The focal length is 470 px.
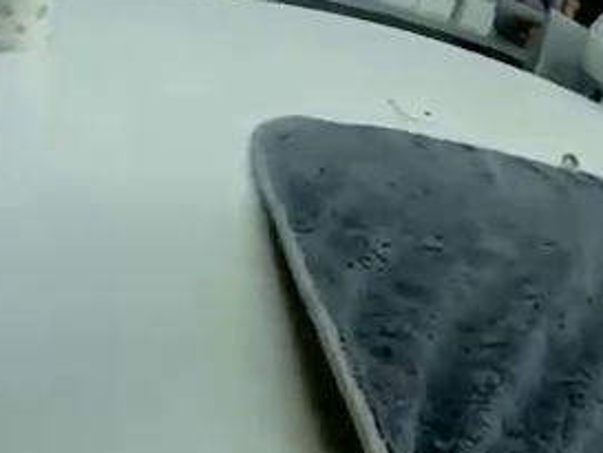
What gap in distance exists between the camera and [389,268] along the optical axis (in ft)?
0.633

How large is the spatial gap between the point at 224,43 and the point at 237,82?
0.153 m

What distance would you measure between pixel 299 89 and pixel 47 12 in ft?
0.961

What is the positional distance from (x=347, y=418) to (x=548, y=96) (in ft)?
3.243

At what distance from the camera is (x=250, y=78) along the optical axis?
0.430 meters

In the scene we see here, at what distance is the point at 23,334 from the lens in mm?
149

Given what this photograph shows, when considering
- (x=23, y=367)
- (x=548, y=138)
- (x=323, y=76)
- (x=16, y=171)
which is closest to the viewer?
(x=23, y=367)

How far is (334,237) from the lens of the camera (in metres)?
0.203

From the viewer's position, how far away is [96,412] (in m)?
0.132

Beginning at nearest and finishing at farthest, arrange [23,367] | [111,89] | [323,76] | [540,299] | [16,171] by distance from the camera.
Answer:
1. [23,367]
2. [540,299]
3. [16,171]
4. [111,89]
5. [323,76]

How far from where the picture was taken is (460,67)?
2.613 feet

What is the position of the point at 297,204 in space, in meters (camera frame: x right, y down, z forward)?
(-0.002, -0.010, 0.220)

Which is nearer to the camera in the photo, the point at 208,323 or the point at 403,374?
the point at 403,374

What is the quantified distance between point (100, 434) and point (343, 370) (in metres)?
0.083

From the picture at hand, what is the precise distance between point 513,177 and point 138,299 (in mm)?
287

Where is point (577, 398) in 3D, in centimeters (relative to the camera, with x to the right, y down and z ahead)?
(11.0, 6.7, 15.4)

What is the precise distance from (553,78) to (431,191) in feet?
5.502

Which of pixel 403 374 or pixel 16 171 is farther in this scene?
pixel 16 171

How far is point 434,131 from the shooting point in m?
0.422

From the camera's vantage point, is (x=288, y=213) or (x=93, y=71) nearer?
(x=288, y=213)

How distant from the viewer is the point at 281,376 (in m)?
0.160

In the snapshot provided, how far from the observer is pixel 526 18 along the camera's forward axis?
2707 millimetres

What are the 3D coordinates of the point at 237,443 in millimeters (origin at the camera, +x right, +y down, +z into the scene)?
(-22, 66, 134)
